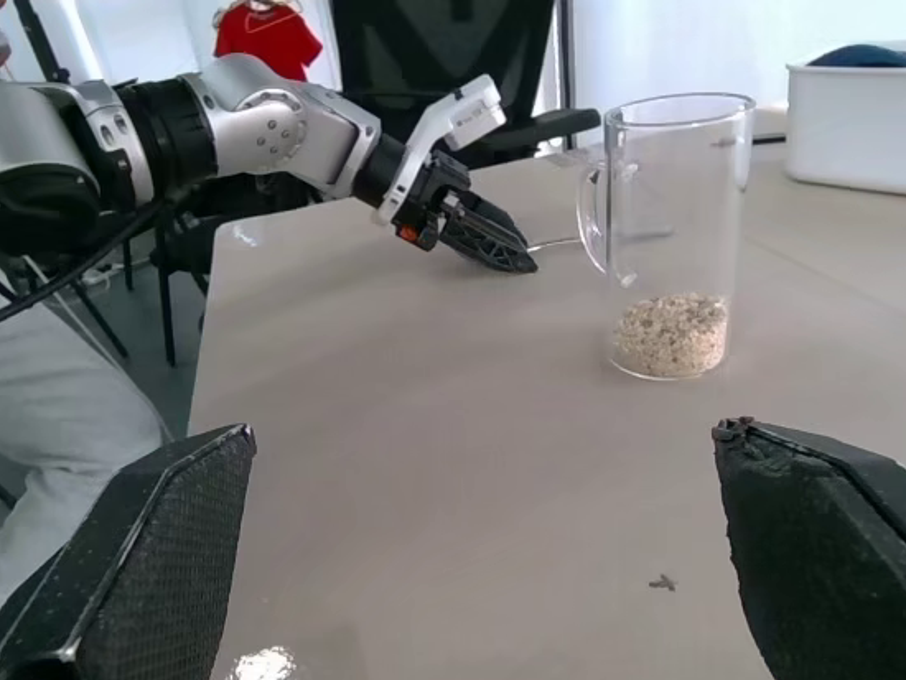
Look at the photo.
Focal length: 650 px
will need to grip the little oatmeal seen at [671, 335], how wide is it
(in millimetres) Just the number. 53
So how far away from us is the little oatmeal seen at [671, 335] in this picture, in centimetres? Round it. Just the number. 31
